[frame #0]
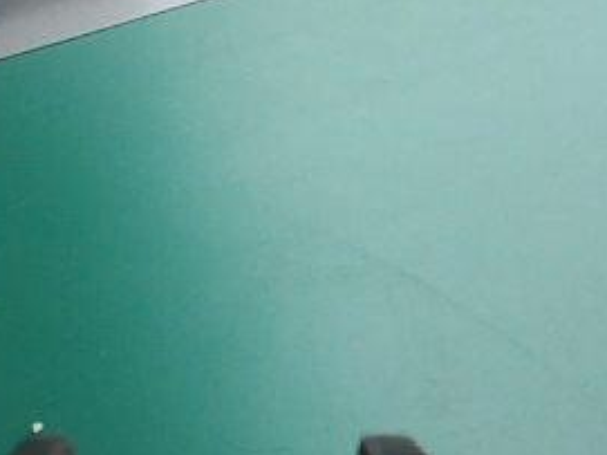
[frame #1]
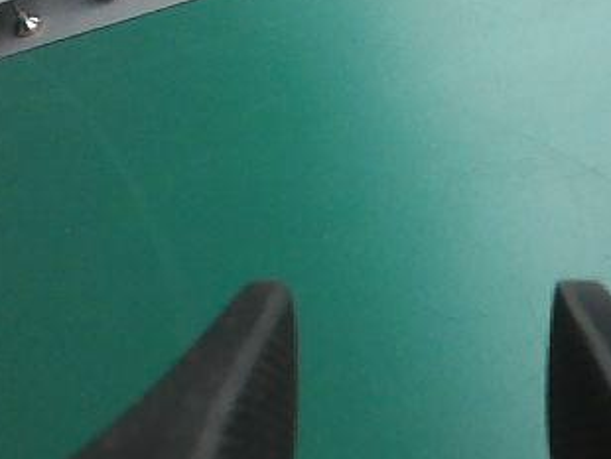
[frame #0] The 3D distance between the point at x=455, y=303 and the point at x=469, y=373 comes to 3.5 centimeters.
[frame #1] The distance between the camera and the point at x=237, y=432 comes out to 9.3 centimeters.
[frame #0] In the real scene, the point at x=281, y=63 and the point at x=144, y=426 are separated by 23.1 centimeters, point to point.
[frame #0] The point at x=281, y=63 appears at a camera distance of 59.2 centimeters.
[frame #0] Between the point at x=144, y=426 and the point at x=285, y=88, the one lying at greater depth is the point at x=285, y=88.
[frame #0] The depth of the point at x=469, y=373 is 43.7 centimeters.
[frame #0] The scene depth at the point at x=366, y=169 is 52.5 centimeters.
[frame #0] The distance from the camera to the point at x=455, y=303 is 46.2 centimeters.
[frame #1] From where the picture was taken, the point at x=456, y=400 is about 41.8 centimeters away.
